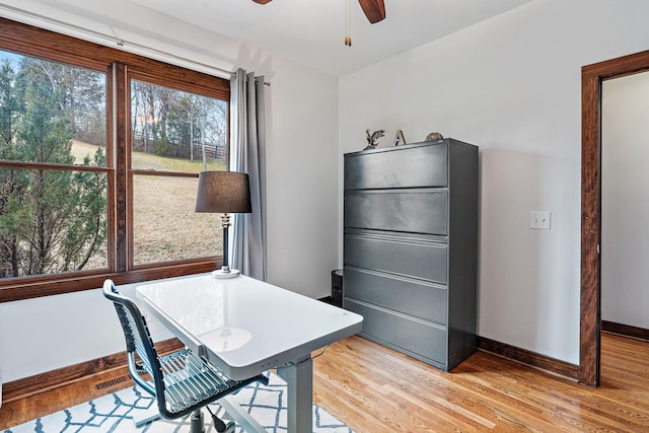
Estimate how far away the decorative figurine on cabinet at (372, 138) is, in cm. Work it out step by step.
Edges: (365, 134), (385, 134)
Physical size: about 17.5 cm
Size in the image = 385 - 365 = 20 px
Focal length: about 340 px
Distance from the camera = focal length * physical size / size in the image = 340 * 17.5 / 20 = 297.5 cm
